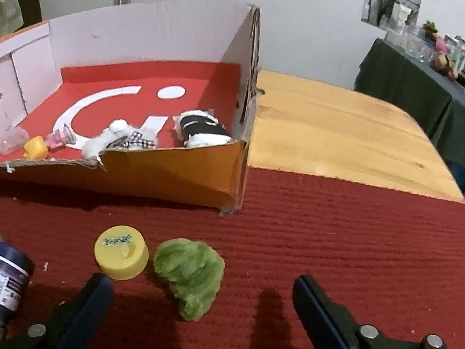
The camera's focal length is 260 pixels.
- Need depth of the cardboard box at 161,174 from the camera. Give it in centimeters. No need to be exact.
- 14 centimeters
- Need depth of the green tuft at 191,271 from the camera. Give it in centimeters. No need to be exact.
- 12 centimeters
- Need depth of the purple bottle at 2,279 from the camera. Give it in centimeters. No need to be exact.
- 11 centimeters
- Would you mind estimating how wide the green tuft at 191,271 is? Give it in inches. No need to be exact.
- 1 inch
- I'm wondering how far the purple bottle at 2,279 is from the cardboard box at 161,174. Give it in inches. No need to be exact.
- 4 inches
